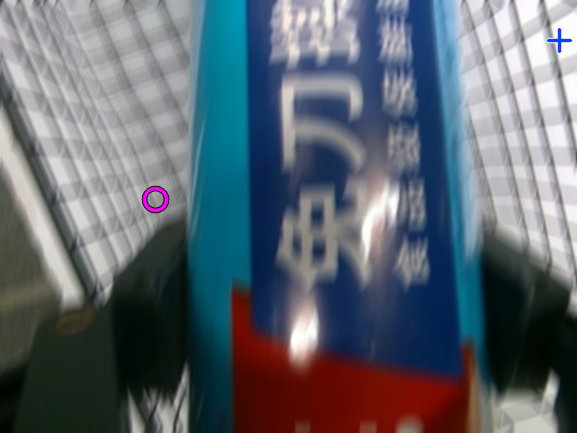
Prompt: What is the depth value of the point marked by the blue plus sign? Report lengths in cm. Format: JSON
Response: {"answer_cm": 17.6}

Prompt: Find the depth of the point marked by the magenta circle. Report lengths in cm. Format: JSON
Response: {"answer_cm": 18.3}

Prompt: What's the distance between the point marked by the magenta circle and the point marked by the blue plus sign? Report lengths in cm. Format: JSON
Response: {"answer_cm": 19.6}

